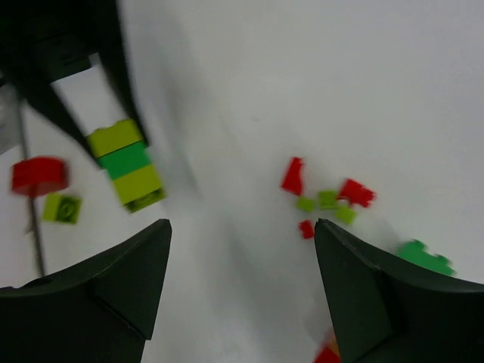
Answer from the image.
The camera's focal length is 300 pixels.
Query: How far is it, along the gripper's heading, from the fingertips to the green lego at (327, 197)?
A: 0.08 m
B: 0.04 m
Result: A
Query: From the wrist camera view, is the green lego at (327, 197) on the gripper's left side?
A: Yes
B: No
Result: B
Query: How far away is the green end brick at (345, 213) from the hand's fingertips?
A: 0.19 m
B: 0.13 m
Result: B
